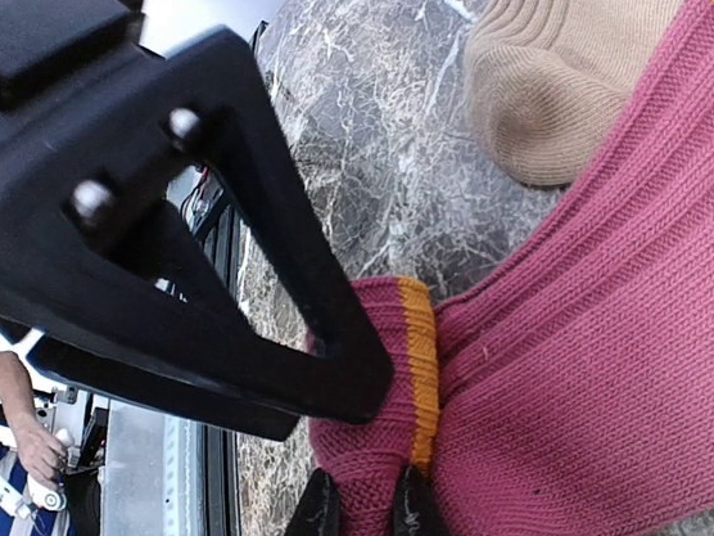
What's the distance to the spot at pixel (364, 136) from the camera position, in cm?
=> 18.9 centimeters.
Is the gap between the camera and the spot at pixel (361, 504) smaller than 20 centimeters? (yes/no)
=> Yes.
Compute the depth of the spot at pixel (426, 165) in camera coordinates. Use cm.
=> 14.7 centimeters.
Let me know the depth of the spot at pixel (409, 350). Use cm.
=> 10.0 centimeters.
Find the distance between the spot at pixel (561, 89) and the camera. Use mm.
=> 86 millimeters.
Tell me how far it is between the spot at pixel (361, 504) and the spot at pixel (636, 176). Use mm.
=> 82 millimeters.
